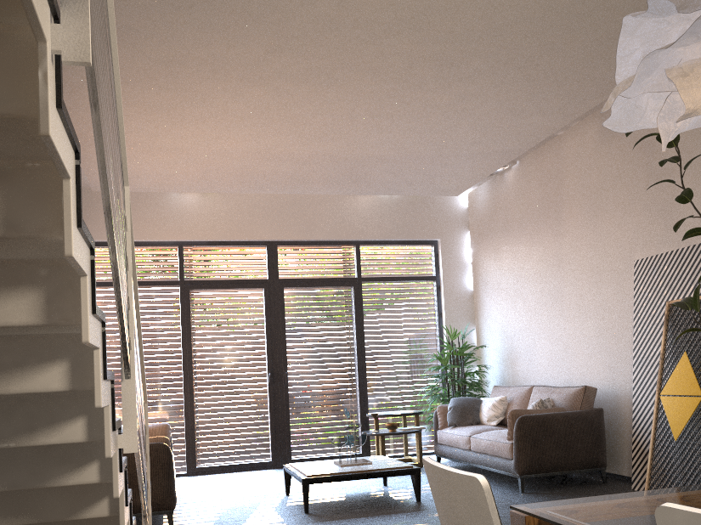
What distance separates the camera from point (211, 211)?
9.62m

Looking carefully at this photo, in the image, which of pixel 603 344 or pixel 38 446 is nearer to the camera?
pixel 38 446

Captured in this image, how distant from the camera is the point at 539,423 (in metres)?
6.59

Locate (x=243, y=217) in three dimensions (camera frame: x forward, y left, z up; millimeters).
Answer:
(9695, 1354, 557)

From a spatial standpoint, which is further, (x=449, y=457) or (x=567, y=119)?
(x=449, y=457)

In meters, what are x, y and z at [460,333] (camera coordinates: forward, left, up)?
(9.53, -1.41, -0.91)

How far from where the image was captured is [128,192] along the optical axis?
289 centimetres

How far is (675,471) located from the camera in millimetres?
5805

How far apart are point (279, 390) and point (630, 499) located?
762cm

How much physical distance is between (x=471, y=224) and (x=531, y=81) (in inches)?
169

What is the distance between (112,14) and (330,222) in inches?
300

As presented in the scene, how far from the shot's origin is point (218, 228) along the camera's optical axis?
31.5 feet

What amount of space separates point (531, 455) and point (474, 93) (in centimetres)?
318

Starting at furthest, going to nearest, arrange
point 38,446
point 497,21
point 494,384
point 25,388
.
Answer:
point 494,384
point 497,21
point 38,446
point 25,388

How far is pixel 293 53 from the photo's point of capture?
5.49m

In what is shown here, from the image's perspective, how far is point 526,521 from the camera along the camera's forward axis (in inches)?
83.0

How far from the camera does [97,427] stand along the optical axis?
2470 mm

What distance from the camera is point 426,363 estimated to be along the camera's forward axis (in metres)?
10.1

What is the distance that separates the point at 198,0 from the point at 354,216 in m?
5.51

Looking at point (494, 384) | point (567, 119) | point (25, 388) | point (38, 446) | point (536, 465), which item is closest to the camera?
point (25, 388)

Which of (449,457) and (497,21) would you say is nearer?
(497,21)

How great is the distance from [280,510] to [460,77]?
3.88 meters

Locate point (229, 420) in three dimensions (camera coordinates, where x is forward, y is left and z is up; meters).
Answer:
(9.42, 1.52, -2.00)
